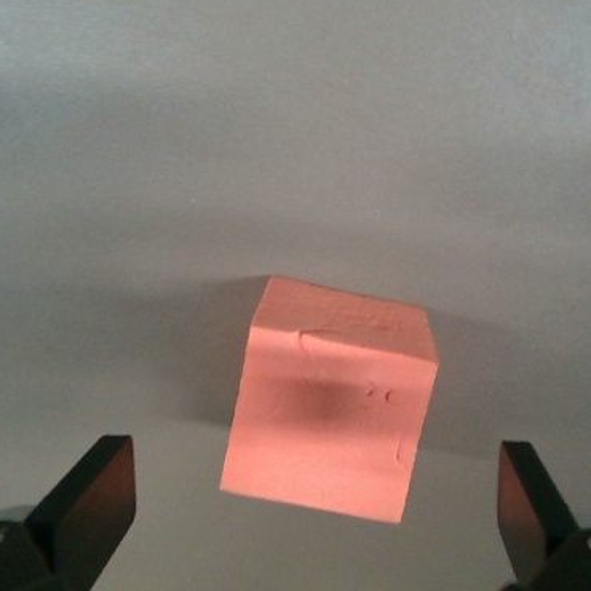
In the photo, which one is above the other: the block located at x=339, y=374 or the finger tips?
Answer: the block located at x=339, y=374
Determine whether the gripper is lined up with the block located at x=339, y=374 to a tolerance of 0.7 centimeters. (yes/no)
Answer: no
